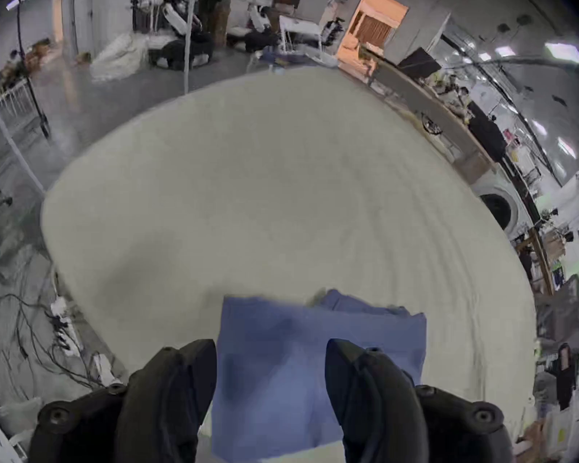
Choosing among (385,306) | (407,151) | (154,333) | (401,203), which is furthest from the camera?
(407,151)

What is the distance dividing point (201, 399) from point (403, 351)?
0.189 metres

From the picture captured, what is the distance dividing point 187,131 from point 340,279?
33.1 cm

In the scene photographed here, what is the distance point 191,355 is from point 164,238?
17.1 centimetres

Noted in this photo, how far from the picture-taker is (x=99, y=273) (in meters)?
0.162

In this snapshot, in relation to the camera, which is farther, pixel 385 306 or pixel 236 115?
pixel 236 115

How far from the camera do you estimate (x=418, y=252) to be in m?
0.311

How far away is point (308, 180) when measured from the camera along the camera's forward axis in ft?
1.006

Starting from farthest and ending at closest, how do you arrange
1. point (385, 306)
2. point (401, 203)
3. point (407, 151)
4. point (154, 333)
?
point (407, 151) → point (401, 203) → point (385, 306) → point (154, 333)

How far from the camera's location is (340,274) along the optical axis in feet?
0.808

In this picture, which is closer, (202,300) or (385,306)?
(202,300)

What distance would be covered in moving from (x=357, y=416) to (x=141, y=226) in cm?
26.7

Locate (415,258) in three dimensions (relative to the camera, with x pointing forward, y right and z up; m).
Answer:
(0.303, 0.209, -0.040)

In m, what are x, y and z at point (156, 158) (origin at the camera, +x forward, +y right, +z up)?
(0.259, -0.198, 0.117)

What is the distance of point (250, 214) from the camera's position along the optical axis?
25.3 centimetres

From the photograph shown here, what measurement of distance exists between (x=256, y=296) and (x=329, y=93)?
24.50 inches

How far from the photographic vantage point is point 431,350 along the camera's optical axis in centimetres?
23.0

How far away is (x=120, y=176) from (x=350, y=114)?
54.3cm

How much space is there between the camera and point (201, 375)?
7.7 centimetres

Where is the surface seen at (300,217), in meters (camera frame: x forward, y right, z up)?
(0.270, 0.014, 0.019)

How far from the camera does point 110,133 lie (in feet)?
0.871

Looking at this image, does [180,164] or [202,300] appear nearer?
[202,300]

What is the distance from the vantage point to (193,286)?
0.193 meters
